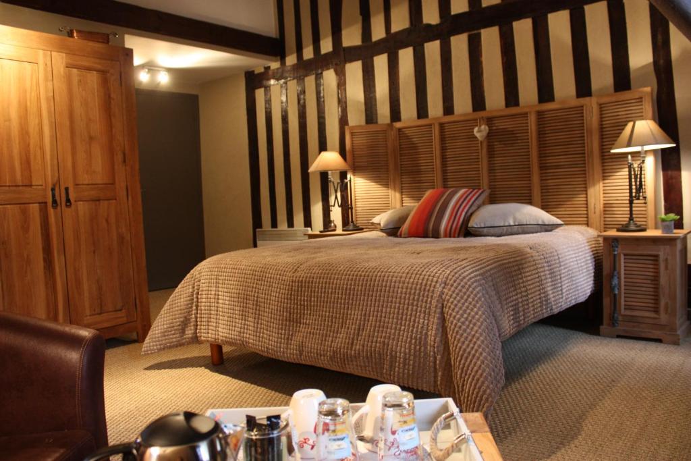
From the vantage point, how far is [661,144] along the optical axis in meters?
3.27

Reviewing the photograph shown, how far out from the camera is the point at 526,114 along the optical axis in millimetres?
4117

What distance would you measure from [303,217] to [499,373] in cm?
379

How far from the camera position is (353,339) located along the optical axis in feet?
7.77

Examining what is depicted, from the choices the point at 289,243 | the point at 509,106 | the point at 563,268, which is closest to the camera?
the point at 563,268

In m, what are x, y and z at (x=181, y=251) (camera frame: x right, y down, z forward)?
(-1.79, 0.23, 6.31)

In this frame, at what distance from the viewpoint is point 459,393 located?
2.04m

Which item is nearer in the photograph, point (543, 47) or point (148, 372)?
point (148, 372)

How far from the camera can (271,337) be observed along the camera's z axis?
8.78ft

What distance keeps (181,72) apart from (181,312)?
11.8ft

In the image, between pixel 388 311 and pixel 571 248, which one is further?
pixel 571 248

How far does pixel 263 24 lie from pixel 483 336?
174 inches

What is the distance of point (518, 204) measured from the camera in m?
3.84

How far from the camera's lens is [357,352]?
2.34 meters

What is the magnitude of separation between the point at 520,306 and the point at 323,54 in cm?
359

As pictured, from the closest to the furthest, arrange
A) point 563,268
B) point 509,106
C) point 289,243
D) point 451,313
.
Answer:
point 451,313
point 563,268
point 289,243
point 509,106

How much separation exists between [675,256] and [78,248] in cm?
352

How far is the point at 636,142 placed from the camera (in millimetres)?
3307

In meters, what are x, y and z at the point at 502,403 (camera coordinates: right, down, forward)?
(0.66, 0.73, 2.45)

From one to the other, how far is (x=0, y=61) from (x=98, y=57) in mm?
597

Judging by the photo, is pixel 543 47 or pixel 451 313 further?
pixel 543 47

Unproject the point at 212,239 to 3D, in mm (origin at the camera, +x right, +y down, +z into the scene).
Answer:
(-1492, 99, 6508)

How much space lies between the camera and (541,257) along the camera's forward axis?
113 inches
